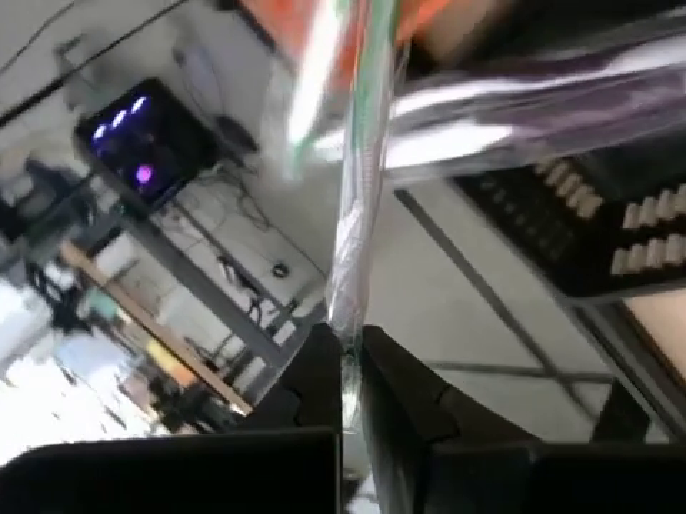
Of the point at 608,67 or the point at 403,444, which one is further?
the point at 608,67

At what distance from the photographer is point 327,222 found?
214.3 cm

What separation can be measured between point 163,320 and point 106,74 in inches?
55.01

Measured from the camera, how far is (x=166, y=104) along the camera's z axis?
212.4 centimetres

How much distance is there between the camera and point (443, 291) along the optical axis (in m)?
1.95

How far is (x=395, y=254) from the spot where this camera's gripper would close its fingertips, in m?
1.88

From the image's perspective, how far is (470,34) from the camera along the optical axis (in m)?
0.15

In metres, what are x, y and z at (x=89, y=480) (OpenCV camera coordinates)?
(-0.020, 0.018, 0.035)

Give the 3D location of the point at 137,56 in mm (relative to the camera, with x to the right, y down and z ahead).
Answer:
(-957, -937, 2088)

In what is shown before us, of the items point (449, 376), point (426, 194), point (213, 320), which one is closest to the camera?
point (426, 194)

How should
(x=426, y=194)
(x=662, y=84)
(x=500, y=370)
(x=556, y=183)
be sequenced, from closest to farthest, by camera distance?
(x=662, y=84), (x=556, y=183), (x=426, y=194), (x=500, y=370)

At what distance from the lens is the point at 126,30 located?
77.49 inches

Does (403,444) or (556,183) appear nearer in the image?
(403,444)

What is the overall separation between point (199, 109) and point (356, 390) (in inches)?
87.35

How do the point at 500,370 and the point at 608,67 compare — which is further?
the point at 500,370

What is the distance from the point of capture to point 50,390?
2.69 m

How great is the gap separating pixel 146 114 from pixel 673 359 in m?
2.25

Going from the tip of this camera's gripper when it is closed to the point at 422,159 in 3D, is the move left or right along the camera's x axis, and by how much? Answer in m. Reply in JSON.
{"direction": "right", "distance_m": 0.028}

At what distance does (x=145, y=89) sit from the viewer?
211.0 cm

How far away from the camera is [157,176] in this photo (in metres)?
2.11

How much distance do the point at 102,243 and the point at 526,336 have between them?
6.902ft

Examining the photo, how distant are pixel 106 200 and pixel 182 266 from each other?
0.53 metres

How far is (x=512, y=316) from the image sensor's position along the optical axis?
5.777ft

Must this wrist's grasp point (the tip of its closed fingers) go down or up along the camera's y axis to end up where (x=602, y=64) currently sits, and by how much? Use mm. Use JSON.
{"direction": "up", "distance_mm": 74}

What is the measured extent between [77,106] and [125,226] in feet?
2.99

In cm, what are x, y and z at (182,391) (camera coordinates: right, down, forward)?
(-95.0, 79.7, 265.3)

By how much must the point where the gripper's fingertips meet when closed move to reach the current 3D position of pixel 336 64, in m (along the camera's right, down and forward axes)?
(-0.004, -0.087, 0.052)
